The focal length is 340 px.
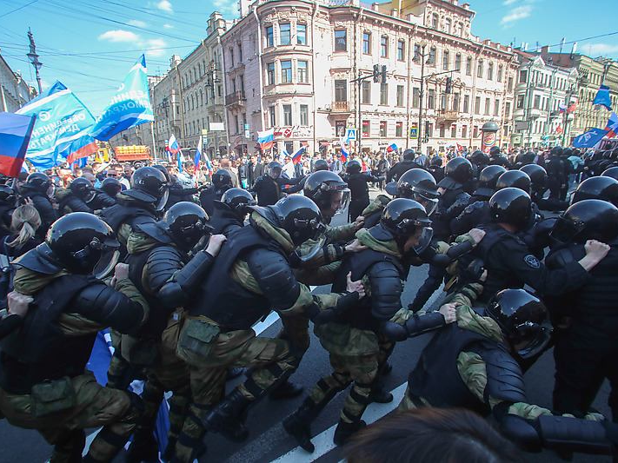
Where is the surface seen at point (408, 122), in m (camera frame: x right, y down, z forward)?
(10.08, -11.07, 34.18)

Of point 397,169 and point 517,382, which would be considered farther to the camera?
point 397,169

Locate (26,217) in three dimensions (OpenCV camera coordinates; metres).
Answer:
(-3.73, -0.18, 4.36)

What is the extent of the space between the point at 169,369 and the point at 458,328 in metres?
2.15

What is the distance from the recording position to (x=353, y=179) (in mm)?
6848

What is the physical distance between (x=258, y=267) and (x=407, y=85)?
36.0m

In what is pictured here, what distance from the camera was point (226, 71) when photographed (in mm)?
35212

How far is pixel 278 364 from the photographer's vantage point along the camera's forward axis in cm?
254

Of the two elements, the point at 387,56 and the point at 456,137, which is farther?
the point at 456,137

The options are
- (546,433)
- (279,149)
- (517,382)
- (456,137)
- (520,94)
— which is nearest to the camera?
(546,433)

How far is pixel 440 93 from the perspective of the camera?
119 feet

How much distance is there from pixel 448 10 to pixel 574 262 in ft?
140

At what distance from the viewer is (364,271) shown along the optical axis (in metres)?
2.37

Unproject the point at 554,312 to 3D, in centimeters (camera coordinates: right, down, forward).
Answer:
(182, 60, 254)

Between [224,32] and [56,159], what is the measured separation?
33.9m

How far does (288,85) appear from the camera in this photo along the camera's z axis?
2904cm

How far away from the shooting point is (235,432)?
7.98 feet

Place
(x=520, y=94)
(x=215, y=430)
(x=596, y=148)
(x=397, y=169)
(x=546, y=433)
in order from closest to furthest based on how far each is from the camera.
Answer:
(x=546, y=433), (x=215, y=430), (x=397, y=169), (x=596, y=148), (x=520, y=94)

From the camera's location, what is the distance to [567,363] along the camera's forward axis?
8.06 ft

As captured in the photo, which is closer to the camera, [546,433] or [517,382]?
[546,433]

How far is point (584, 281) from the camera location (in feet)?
7.22

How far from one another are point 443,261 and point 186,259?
7.20 ft

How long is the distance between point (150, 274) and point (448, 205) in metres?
4.20
